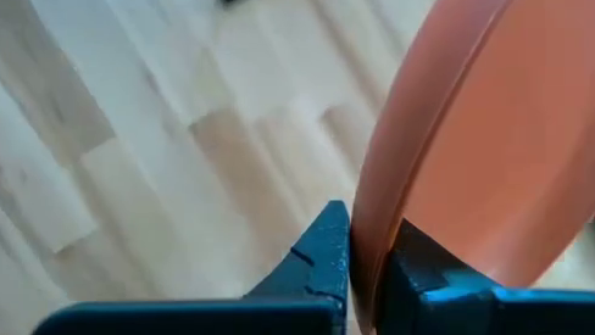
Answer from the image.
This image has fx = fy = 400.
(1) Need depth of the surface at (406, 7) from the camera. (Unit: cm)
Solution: Around 33.0cm.
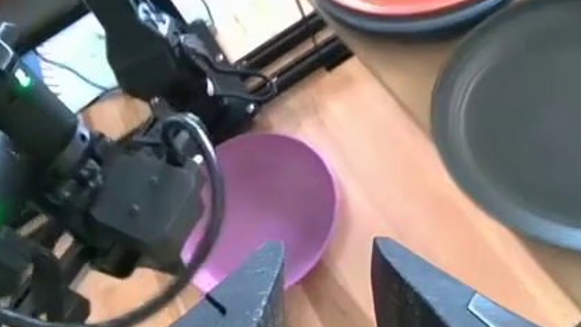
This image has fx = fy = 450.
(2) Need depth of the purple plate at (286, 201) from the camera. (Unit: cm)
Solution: Around 51.3cm.
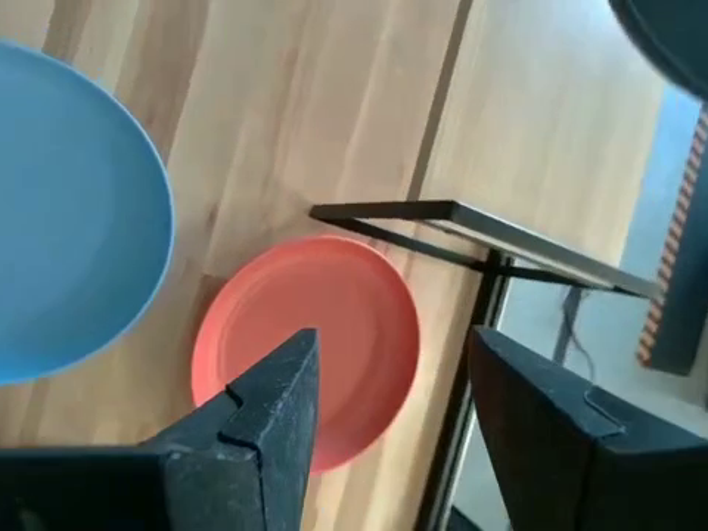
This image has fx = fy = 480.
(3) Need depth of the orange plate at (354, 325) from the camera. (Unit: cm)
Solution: Around 42.3cm.
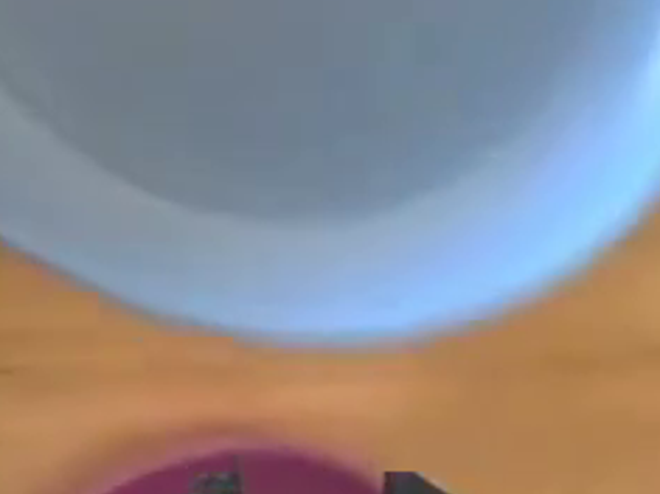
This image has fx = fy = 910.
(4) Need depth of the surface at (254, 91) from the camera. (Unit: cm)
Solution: Around 19.5cm.
